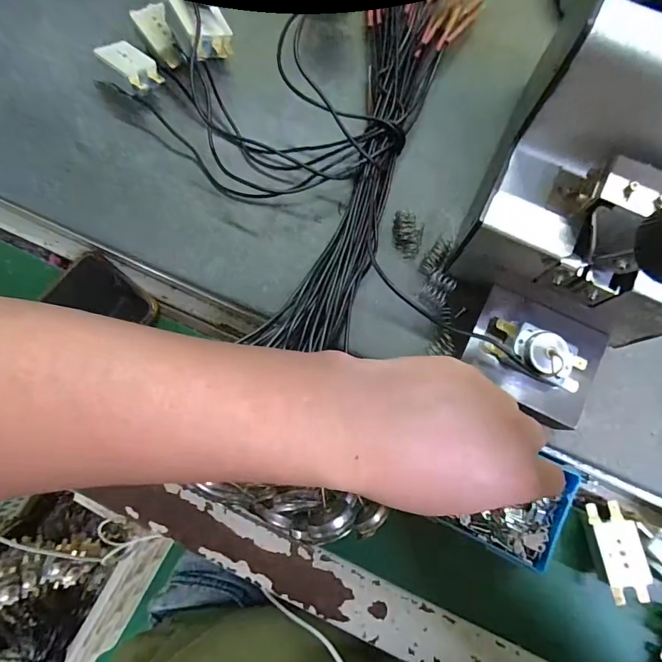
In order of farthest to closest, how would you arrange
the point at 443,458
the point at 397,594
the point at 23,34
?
the point at 23,34 → the point at 397,594 → the point at 443,458

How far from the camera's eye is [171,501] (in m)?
0.298

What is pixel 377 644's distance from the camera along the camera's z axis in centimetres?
28.3

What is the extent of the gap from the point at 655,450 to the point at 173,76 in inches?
16.99

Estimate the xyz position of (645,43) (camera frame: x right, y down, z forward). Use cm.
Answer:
(13.1, -12.0, 17.7)

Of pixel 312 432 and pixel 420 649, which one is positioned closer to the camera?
pixel 312 432

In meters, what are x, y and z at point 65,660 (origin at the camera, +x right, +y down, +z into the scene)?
(-0.380, 0.471, 0.608)

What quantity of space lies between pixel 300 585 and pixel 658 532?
0.778 ft

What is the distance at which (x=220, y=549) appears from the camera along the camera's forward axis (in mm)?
298

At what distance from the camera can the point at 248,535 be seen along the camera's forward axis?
295mm

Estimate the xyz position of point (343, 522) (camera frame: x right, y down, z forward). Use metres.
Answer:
(0.007, 0.100, 0.222)

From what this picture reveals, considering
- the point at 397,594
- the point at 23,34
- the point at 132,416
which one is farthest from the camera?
the point at 23,34

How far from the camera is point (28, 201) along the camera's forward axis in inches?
12.86

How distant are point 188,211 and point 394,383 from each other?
0.220m

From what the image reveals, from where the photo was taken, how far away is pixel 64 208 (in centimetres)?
32.0

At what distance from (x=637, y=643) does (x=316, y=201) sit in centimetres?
37.3

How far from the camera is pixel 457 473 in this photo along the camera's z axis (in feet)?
0.572

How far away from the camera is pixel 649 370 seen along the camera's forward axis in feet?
0.929

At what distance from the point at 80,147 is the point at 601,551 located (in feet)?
1.533

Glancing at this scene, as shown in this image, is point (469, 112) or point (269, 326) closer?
point (269, 326)

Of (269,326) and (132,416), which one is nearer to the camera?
(132,416)

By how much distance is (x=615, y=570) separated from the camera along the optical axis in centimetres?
27.3

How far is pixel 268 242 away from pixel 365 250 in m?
0.073
